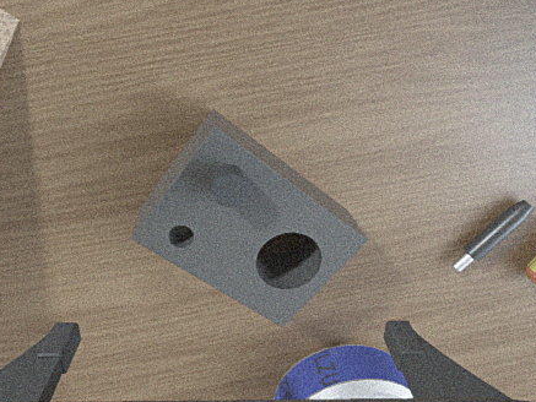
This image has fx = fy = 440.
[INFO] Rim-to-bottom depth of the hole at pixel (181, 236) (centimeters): 0.8
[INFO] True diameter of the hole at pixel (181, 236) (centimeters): 1.1
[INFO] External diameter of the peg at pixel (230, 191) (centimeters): 1.3
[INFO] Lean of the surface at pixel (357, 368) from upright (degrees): 0
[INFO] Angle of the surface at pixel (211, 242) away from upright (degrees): 90
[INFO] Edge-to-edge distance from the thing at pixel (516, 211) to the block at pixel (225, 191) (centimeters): 6.8
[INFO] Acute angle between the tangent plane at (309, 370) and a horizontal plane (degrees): 90
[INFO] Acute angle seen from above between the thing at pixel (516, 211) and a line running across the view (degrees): 49
